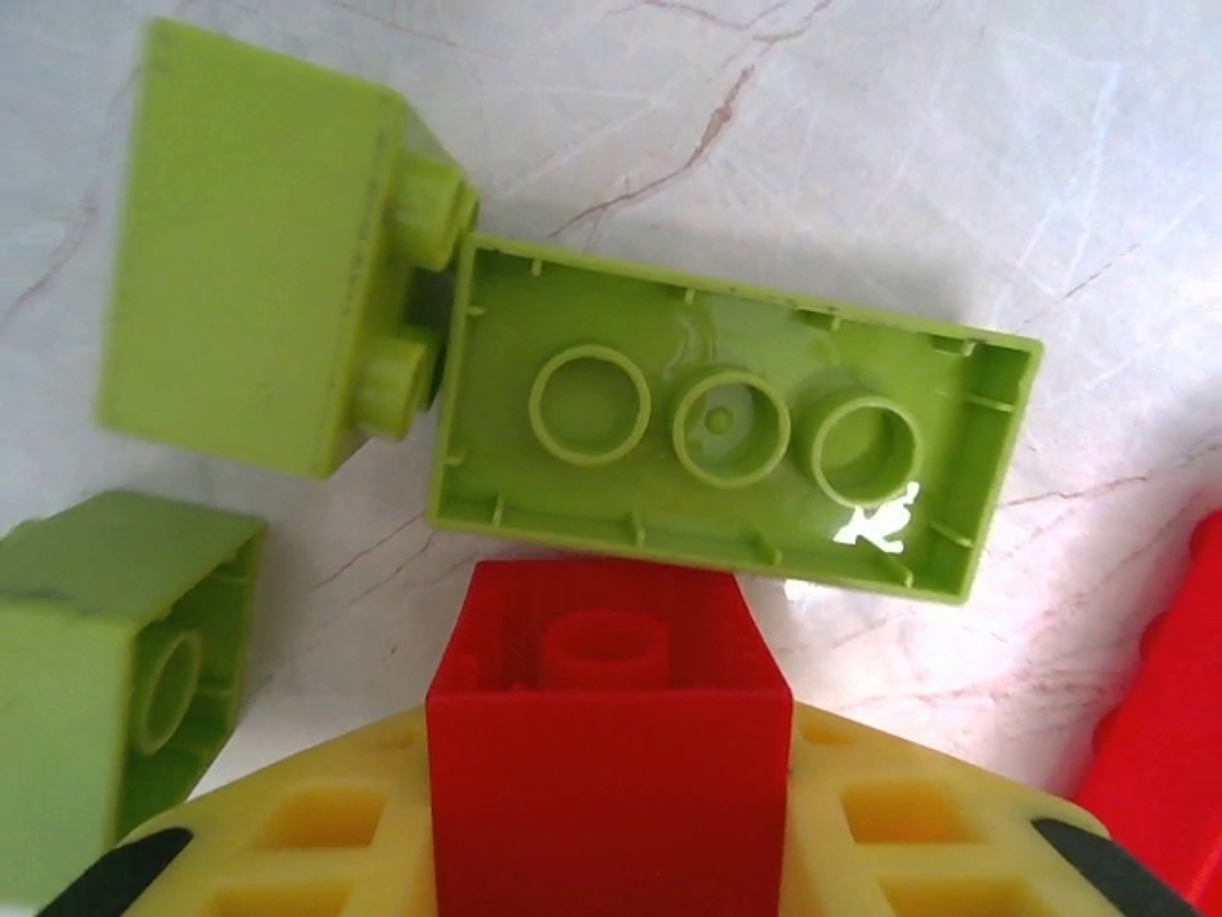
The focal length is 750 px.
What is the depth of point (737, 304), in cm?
8.3
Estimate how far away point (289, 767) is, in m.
0.07
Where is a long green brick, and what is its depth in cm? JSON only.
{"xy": [736, 440], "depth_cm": 8.6}
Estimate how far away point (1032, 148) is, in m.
0.09
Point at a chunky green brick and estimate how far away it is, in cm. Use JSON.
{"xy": [268, 249], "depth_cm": 5.8}
